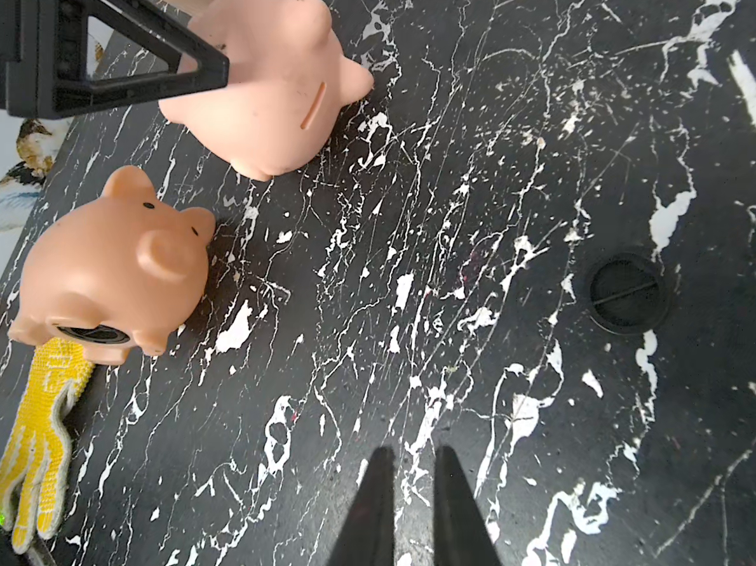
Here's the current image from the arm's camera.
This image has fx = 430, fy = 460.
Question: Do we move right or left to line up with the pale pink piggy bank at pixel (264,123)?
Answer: I'm going with left.

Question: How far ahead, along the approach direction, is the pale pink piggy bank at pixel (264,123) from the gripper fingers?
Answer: About 0.198 m along the axis.

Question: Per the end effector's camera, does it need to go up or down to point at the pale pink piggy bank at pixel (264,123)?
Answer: Should be up.

